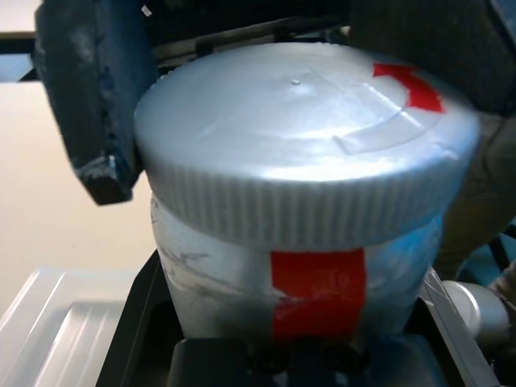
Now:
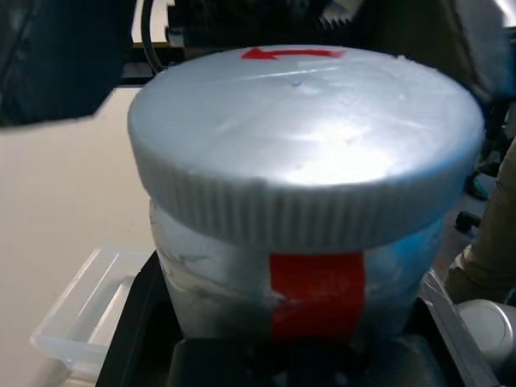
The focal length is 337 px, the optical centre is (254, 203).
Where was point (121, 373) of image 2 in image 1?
on the gripper
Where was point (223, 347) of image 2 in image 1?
on the gripper
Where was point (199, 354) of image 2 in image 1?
on the gripper
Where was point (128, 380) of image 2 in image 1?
on the gripper
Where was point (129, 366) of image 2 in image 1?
on the gripper
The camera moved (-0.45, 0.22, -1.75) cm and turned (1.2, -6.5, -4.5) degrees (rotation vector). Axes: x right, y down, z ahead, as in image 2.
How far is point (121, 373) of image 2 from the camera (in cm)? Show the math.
Match in image 1: it moves with the camera, so can't triangulate
Depth by eye ~ 6.9 cm
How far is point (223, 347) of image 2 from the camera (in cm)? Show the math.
Match in image 1: it moves with the camera, so can't triangulate
Depth by eye ~ 6.1 cm
